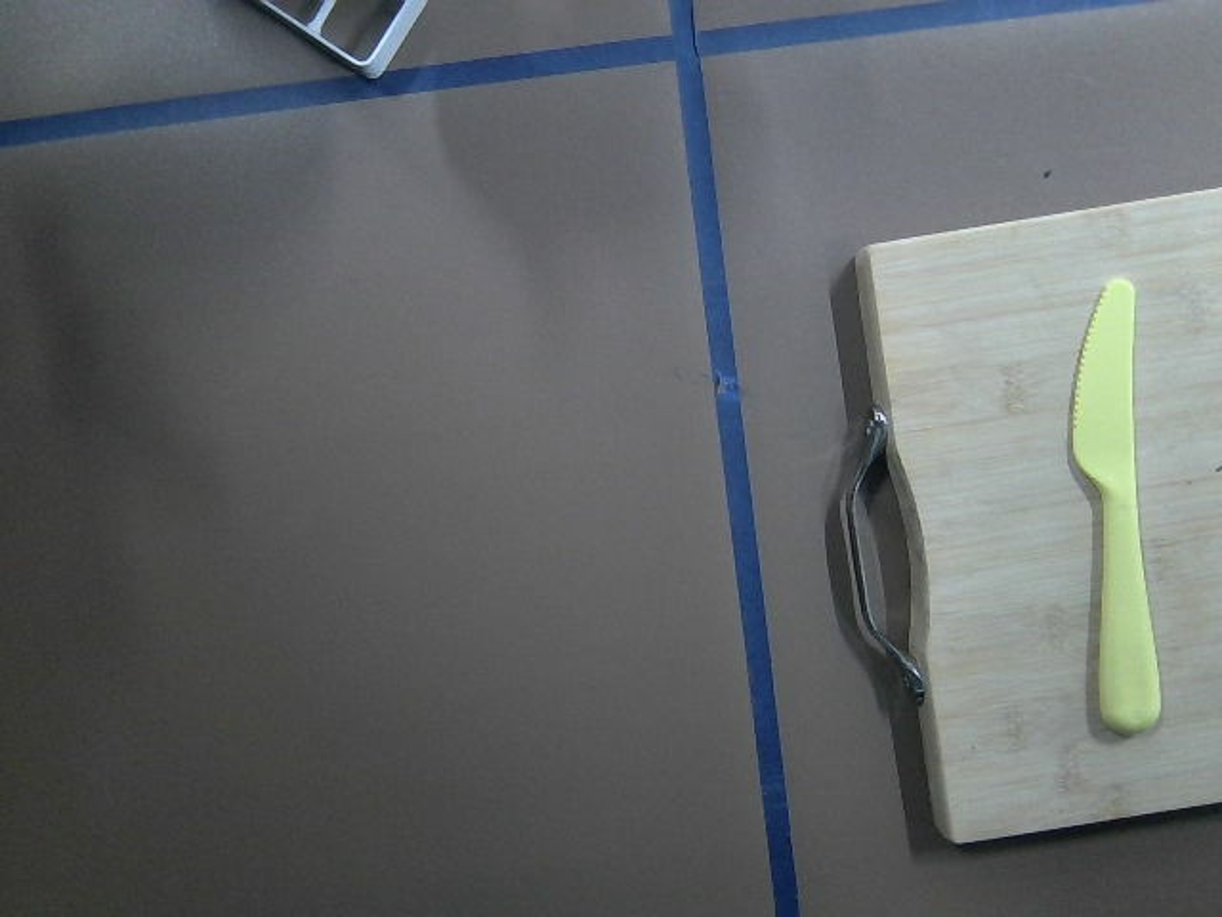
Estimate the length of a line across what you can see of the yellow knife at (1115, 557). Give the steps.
True span ≈ 16.8 cm
Endpoints: (1099, 299), (1126, 734)
Span in pixels = √((1126 − 1099)² + (734 − 299)²) = 436 px
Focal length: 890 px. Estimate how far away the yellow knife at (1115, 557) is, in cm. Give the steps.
Distance from the camera = focal length × true span / span in pixels = 890 × 16.8 / 436 = 34.3 cm
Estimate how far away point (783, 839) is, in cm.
36.2
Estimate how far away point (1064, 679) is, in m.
0.345
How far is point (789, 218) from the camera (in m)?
0.354
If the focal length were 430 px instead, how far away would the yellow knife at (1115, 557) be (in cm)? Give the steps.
Distance from the camera = focal length × true span / span in pixels = 430 × 16.8 / 436 = 16.6 cm
